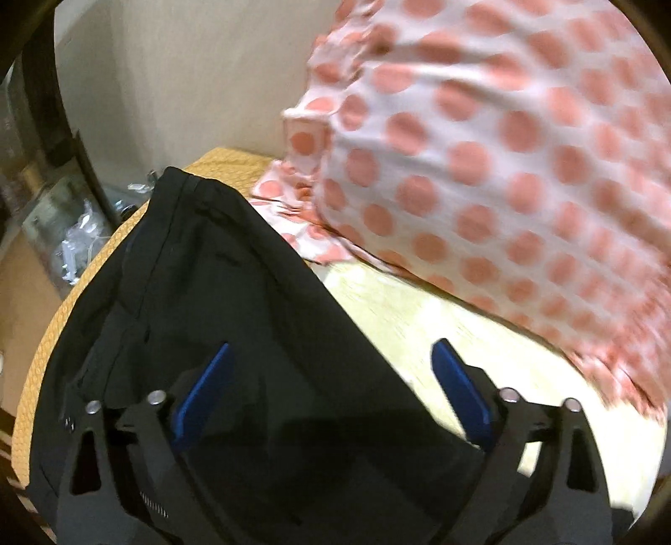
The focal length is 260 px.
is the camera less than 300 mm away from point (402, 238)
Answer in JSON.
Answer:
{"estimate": true}
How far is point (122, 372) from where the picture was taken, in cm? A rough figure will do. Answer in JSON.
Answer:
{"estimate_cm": 13}
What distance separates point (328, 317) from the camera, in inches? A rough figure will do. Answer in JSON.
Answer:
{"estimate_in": 7}
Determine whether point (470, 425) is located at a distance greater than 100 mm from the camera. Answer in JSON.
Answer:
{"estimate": false}
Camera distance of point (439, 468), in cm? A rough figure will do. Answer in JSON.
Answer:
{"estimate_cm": 12}
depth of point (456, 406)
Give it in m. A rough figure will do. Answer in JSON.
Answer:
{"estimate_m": 0.08}
